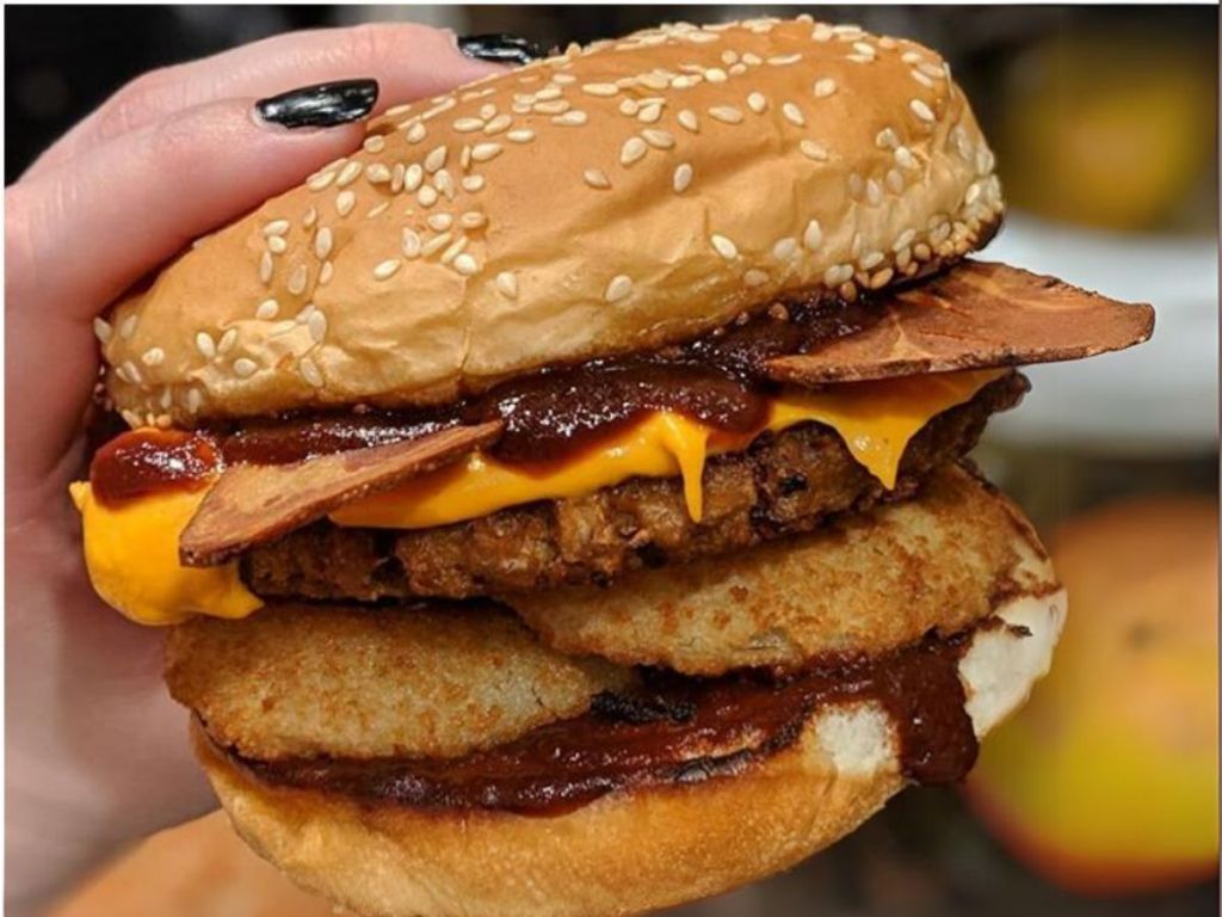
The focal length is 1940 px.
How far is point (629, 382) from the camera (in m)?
0.222
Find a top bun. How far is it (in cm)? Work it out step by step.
Pixel: (568, 219)
Edges: (104, 348), (971, 115)
Size in pixels = sqrt((971 - 104)**2 + (348 - 115)**2) = 898 px
Actual size ~ 10.5 cm
Depth = focal length * actual size / size in pixels = 1940 * 10.5 / 898 = 22.7 cm
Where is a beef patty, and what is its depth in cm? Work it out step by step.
Pixel: (615, 519)
Edges: (260, 594), (1024, 392)
Size in pixels = sqrt((1024 - 260)**2 + (594 - 392)**2) = 790 px
Actual size ~ 9.3 cm
Depth = focal length * actual size / size in pixels = 1940 * 9.3 / 790 = 22.8 cm
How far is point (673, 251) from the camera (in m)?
0.220
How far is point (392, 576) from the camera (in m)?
0.232
